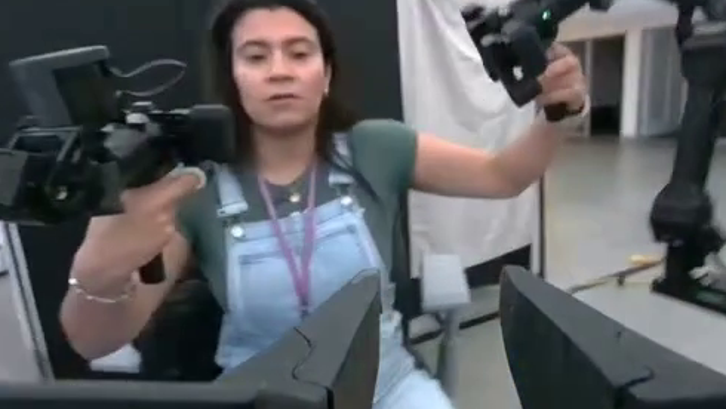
From the lens, the person seen at (298, 202) is about 2.2 ft away.
Looking through the camera, the surface at (374, 129) is about 2.3 ft away.
The z-distance from the camera to the surface at (543, 191) is 8.8 ft.
The distance from the camera to the surface at (634, 61) is 16.2 ft.
